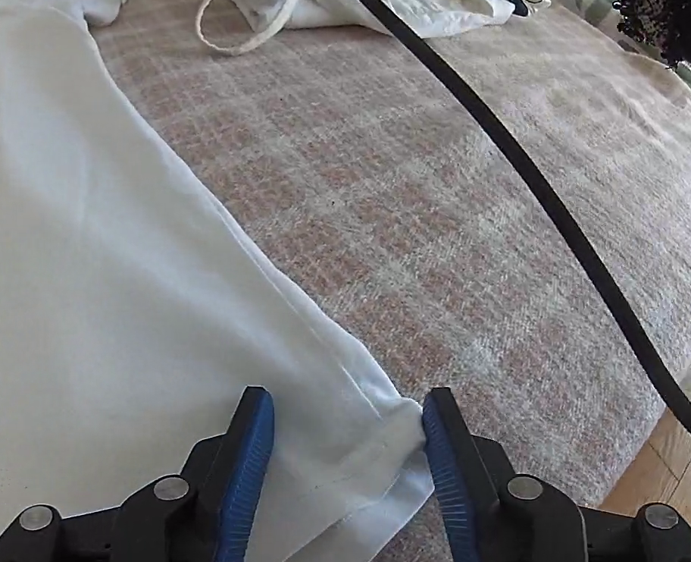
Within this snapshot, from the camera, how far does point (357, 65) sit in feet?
0.823

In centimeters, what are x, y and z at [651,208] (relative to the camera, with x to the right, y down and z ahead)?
(18.1, -4.3, 23.1)

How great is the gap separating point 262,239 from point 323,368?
5.6cm

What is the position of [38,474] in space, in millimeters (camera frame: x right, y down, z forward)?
(-82, 51, 96)

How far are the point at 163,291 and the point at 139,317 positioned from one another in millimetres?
11

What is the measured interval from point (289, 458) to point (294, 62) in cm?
21.2

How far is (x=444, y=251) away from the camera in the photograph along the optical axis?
0.571 ft

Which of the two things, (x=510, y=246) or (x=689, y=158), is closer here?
(x=510, y=246)

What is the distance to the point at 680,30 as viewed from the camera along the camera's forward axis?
135mm

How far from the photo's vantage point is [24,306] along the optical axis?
122 millimetres

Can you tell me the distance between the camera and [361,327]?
0.486ft

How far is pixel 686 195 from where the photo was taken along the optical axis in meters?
0.255

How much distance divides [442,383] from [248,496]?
75mm

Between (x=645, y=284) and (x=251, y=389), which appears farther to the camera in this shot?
(x=645, y=284)

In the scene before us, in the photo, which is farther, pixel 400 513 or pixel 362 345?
pixel 362 345

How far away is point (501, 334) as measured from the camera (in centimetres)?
15.6

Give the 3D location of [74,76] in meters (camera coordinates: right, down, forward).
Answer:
(-0.134, -0.101, 0.186)

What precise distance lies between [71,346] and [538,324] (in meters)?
0.157

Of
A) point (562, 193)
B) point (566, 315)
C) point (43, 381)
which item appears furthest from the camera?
point (562, 193)

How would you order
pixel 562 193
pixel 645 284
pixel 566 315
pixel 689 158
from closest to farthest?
pixel 566 315 → pixel 645 284 → pixel 562 193 → pixel 689 158

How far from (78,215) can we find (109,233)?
0.016 m

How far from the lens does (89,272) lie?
5.24 inches

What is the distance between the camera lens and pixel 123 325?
12.5 centimetres
